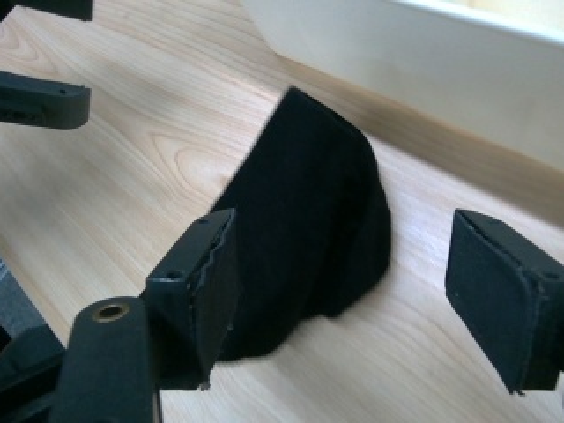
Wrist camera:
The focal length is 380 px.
**Question:** I'd like the distance from the camera to the point at <284, 224>. I need it in centimeters. Return JSON.
**Answer:** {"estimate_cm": 18.5}

**Question:** Is the cloth at pixel <318, 230> out past 40 cm from the camera? Return JSON.
**Answer:** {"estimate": false}

**Question:** the depth at the box wall at pixel <503, 78>? I need it in centimeters. Return JSON.
**Answer:** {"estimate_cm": 12.2}

**Question:** Check which of the point at <192, 25> and the point at <402, 67> is farther from the camera. Return JSON.
**Answer:** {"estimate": "point at <192, 25>"}

**Question:** What's the camera's distance to the point at <381, 20>? I need it in centimeters. Return JSON.
**Answer:** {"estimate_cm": 13.8}

**Question:** The point at <32, 224> closer than 20 cm to the lens? Return JSON.
**Answer:** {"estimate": false}

**Question:** Is the point at <318, 155> nearer than 30 cm to the camera or not? Return JSON.
**Answer:** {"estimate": true}

**Question:** How far from the camera would you say the point at <376, 312> is? I need it in centimeters. Return JSON.
**Answer:** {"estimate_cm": 16.4}

